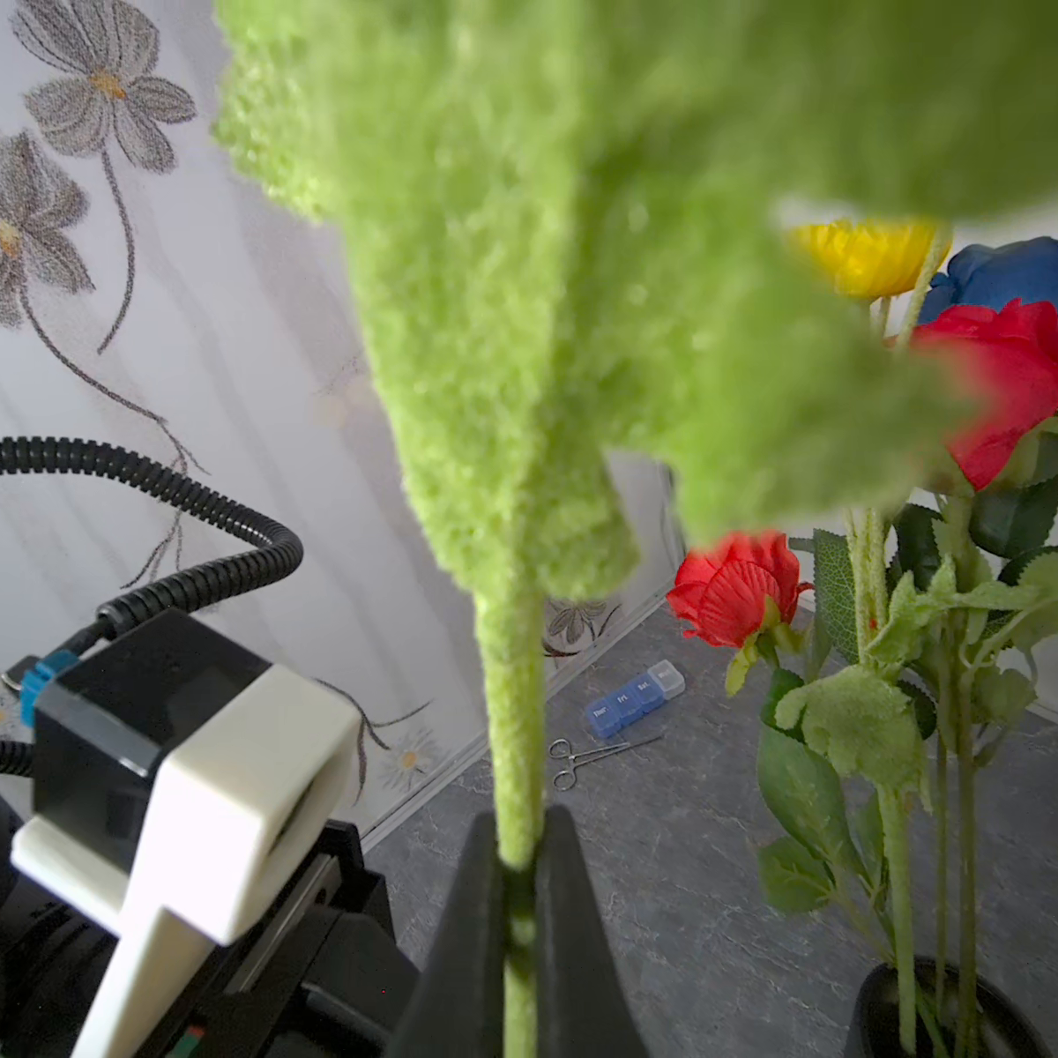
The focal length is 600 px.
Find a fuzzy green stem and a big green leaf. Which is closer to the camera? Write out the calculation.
Fuzzy green stem: at (897, 839), depth ≈ 24.3 cm
Big green leaf: at (796, 883), depth ≈ 28.0 cm
Depths: 24.3 < 28.0
Closer to the camera: fuzzy green stem
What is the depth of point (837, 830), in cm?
27.4
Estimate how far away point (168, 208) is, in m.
0.477
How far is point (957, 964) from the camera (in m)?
0.263
